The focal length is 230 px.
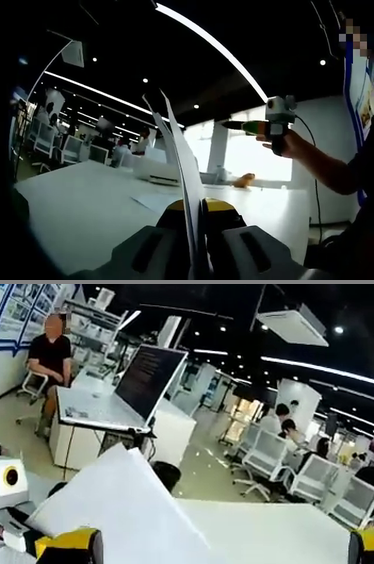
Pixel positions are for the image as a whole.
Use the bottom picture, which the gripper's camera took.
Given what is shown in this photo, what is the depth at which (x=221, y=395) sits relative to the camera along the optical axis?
5.068 meters

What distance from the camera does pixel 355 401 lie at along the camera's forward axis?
4.291m

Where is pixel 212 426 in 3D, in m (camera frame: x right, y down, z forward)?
(0.575, 0.048, 5.049)

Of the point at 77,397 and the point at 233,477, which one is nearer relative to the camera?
the point at 77,397

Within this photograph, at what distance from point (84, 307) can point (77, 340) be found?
0.721 meters

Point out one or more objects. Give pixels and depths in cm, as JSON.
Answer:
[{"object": "monitor", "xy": [145, 382], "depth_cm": 70.6}, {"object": "table", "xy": [294, 547], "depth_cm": 52.9}]

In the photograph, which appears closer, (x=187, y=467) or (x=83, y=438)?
(x=83, y=438)

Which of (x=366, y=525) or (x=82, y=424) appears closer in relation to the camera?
(x=82, y=424)

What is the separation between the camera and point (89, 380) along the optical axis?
2.017 m

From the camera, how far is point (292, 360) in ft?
14.714

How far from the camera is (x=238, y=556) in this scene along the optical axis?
1.434 ft

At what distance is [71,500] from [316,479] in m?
2.736

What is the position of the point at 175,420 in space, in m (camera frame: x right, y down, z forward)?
(-0.104, -0.028, 1.977)

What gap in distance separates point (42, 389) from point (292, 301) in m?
3.280

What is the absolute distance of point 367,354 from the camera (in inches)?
108.34

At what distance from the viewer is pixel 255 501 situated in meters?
2.707

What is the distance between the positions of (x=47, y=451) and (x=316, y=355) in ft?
15.559

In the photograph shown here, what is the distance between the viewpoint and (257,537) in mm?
537
